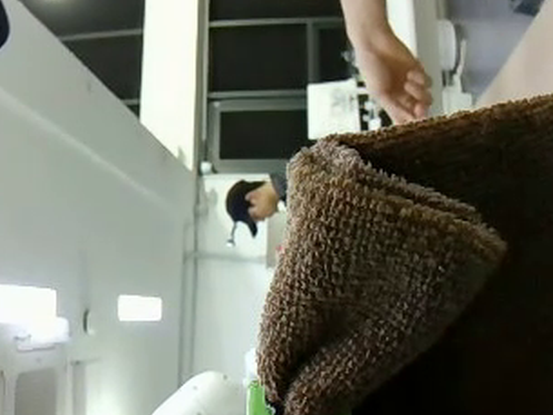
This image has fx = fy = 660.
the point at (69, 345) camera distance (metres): 3.59
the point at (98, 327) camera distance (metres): 4.06
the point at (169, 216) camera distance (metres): 5.79
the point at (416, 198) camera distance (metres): 0.13
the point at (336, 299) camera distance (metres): 0.13
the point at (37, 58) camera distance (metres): 3.29
